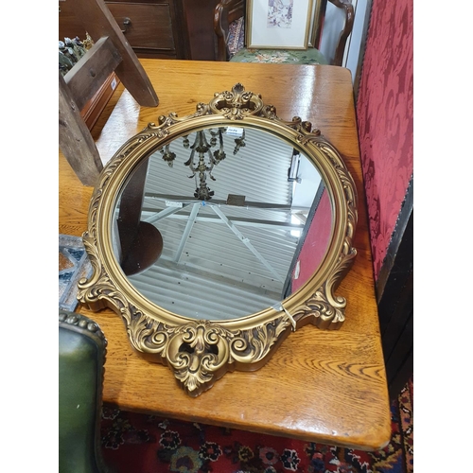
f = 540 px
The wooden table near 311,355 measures 28.9 in across.
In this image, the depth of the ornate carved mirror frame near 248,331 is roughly 40.5 in.
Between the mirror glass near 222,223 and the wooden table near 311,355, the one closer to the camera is the wooden table.
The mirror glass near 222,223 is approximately 17.2 in in width.
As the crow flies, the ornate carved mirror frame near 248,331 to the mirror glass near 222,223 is 12.4 in.
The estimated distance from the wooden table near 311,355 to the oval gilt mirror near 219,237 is 13.5 in.
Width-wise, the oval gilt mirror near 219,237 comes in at 24.5 in.
